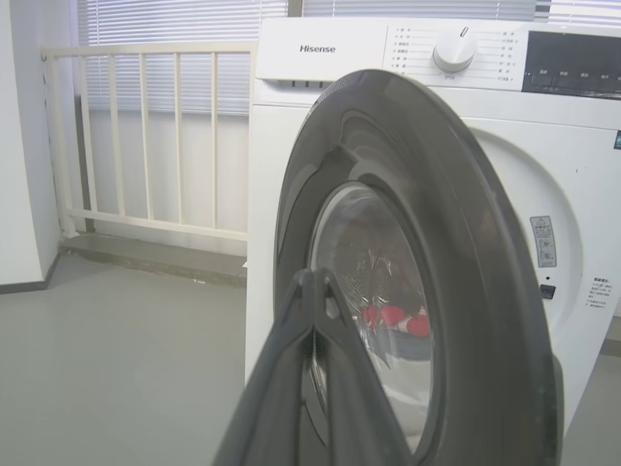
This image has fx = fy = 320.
(1) Find the white railing. Give the pixel, then the depth in cm.
Solution: (x=146, y=130), 164 centimeters
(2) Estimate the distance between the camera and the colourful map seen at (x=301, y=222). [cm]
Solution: not visible
